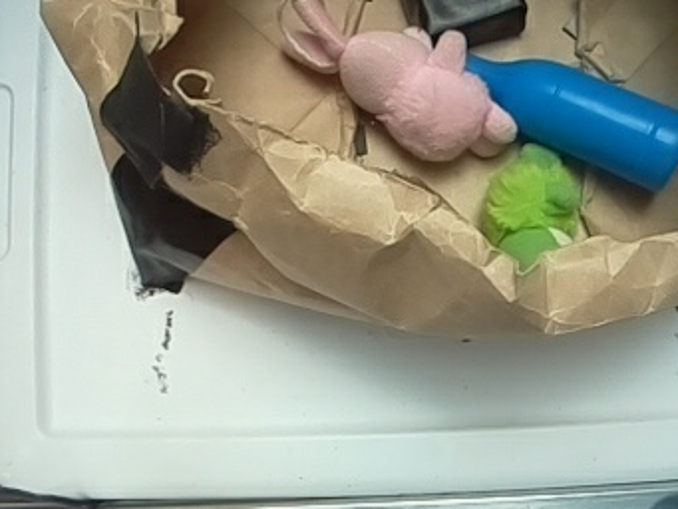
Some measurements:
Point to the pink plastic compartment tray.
Not in the image.
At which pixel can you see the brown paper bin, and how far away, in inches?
(354, 217), 7.9 inches
